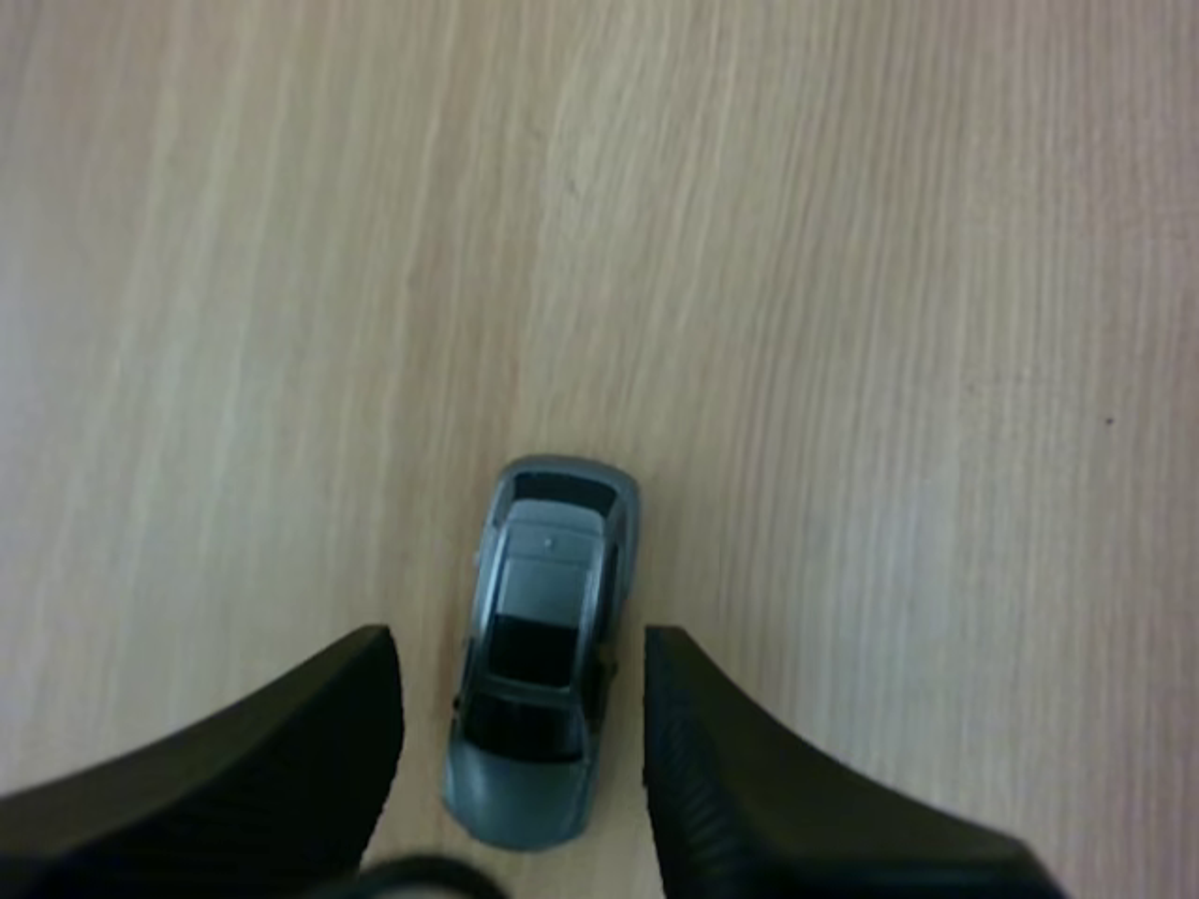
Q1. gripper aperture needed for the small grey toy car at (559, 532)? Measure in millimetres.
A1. Approx. 25mm

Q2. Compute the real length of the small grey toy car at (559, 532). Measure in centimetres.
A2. Approx. 6.6cm

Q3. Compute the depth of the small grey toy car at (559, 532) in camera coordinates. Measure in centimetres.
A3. Approx. 11.8cm

